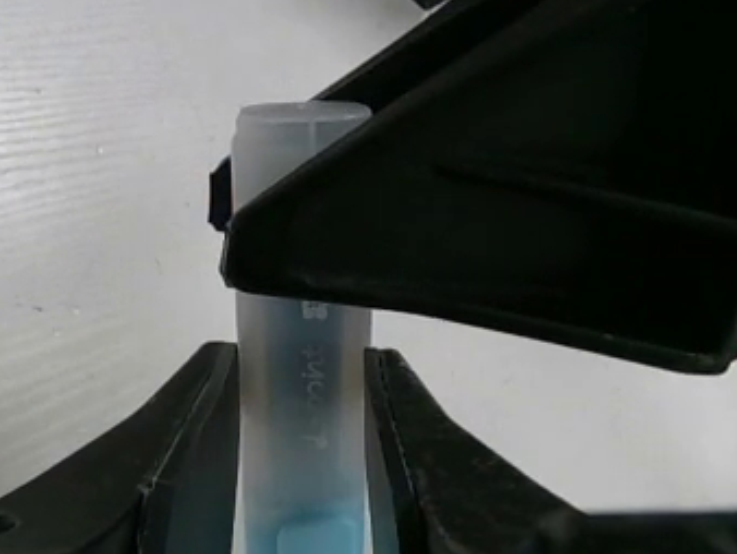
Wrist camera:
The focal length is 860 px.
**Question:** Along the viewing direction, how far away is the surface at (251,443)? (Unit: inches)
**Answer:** I'd say 5.9 in.

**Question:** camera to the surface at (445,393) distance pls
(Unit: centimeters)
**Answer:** About 35.9 cm.

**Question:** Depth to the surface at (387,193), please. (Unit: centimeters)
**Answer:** 12.8 cm from the camera.

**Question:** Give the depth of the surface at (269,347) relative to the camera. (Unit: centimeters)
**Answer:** 14.4 cm.

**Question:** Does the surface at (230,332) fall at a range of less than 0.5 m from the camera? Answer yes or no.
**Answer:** Yes.

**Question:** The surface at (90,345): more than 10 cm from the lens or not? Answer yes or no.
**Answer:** Yes.

